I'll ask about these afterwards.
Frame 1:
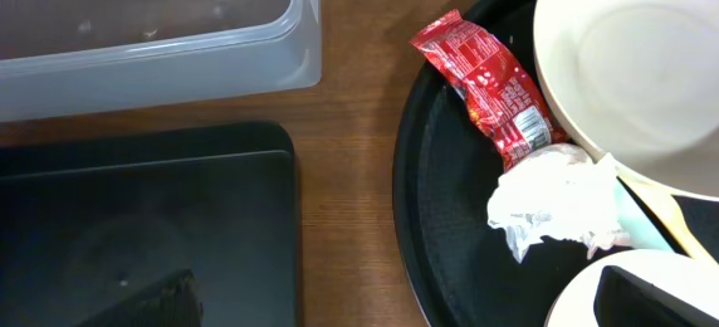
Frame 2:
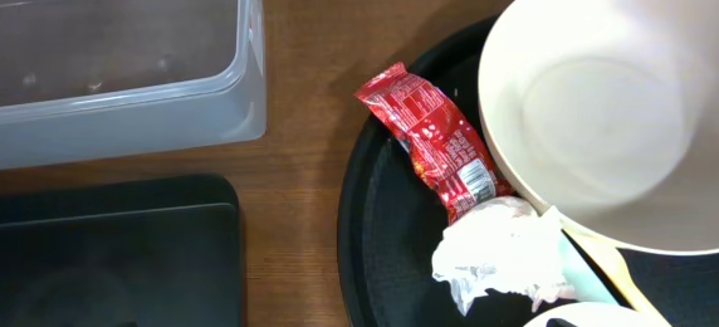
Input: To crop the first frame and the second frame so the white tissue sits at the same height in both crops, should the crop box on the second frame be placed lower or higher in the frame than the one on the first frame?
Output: lower
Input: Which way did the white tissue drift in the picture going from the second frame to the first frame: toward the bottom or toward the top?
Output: toward the top
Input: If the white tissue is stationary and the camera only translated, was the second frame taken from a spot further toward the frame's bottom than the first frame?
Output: no
